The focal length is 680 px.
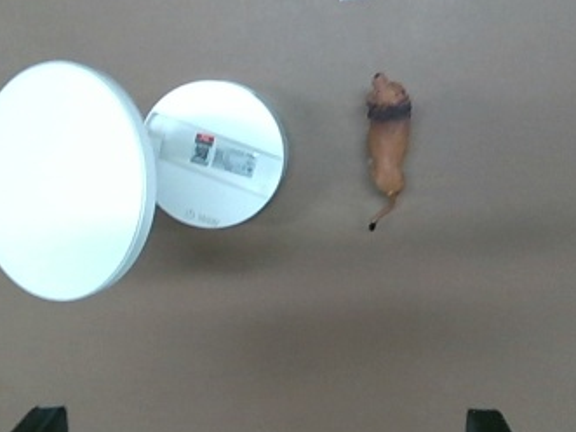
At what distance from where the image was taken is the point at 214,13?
0.544 m

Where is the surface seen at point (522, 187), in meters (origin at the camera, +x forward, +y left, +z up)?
(0.548, -0.194, 0.024)

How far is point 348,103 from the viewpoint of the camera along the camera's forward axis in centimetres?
54.9

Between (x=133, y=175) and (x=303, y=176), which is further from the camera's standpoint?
(x=303, y=176)

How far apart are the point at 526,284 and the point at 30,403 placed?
1.468 feet

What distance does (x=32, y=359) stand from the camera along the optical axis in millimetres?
615

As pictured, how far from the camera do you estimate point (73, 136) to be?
32.3 centimetres

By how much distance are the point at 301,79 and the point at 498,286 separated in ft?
0.782

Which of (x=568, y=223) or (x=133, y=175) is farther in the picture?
(x=568, y=223)

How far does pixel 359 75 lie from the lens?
0.544 m

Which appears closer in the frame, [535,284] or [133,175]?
[133,175]

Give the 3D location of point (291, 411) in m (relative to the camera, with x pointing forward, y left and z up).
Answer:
(0.601, -0.004, -0.170)

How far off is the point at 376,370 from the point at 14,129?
37.1 cm

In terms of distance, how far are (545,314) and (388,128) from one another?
218mm

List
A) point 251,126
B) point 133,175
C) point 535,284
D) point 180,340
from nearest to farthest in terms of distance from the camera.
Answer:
1. point 133,175
2. point 251,126
3. point 535,284
4. point 180,340

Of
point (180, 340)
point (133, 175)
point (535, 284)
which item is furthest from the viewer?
point (180, 340)

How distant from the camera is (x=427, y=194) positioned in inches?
21.90

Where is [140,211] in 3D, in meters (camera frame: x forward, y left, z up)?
(0.310, 0.067, 0.002)

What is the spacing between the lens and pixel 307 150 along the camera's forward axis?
0.559 metres

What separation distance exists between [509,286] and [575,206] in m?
0.086

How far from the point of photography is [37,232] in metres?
0.340

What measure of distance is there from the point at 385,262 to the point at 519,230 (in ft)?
0.374

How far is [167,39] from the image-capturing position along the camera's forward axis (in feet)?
1.809
